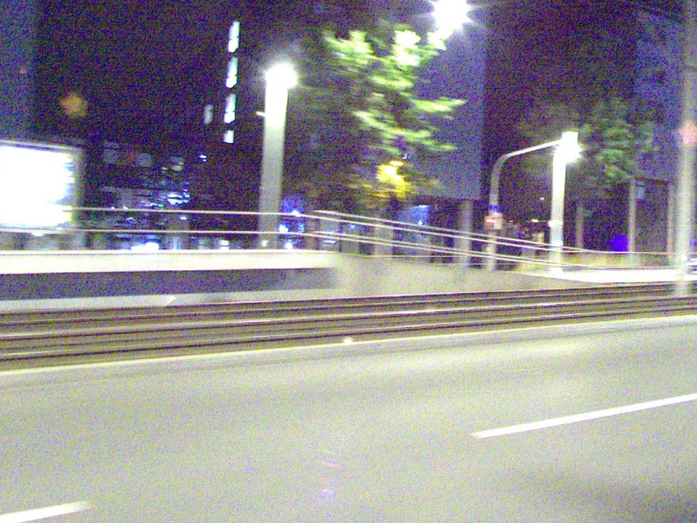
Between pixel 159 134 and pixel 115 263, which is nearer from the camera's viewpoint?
pixel 115 263

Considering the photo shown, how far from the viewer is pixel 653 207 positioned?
58214 mm

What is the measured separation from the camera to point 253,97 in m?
54.5

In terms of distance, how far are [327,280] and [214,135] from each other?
4319cm

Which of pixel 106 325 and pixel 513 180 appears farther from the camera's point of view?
pixel 513 180

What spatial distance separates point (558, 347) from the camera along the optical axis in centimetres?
799

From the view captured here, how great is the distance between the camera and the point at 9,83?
119 feet

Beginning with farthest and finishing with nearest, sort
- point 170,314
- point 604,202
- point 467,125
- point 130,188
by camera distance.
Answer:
1. point 604,202
2. point 130,188
3. point 467,125
4. point 170,314

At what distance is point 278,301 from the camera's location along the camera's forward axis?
13890mm

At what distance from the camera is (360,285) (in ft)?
53.8

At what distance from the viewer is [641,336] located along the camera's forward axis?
28.8 ft

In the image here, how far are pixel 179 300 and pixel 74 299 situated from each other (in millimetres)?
2185

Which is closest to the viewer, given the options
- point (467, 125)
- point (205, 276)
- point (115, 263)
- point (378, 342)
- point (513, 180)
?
point (378, 342)

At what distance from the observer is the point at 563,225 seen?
63.6 meters

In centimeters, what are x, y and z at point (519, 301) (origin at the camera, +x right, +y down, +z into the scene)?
(323, 72, 1230)

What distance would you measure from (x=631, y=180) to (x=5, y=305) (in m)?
54.6

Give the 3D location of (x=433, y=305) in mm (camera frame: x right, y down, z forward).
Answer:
(1667, 820, 12833)

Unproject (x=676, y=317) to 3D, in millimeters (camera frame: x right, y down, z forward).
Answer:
(5354, 886, 10510)

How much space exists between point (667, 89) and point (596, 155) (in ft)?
94.3

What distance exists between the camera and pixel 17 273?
42.8ft

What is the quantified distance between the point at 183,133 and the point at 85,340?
48.7 metres

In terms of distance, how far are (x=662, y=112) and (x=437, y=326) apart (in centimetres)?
5667

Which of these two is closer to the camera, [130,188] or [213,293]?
[213,293]
